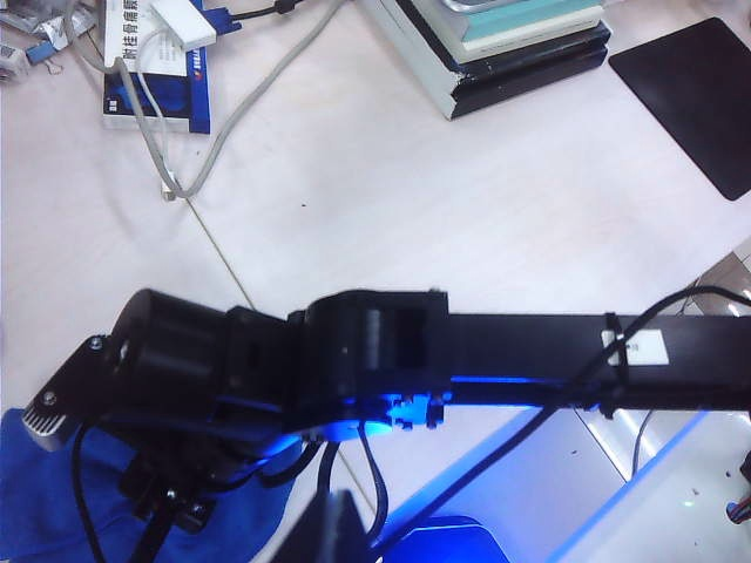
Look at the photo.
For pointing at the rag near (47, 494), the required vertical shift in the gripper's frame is down.
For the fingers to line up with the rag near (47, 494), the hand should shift 230 millimeters to the left.
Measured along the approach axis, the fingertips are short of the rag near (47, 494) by 189 millimeters.
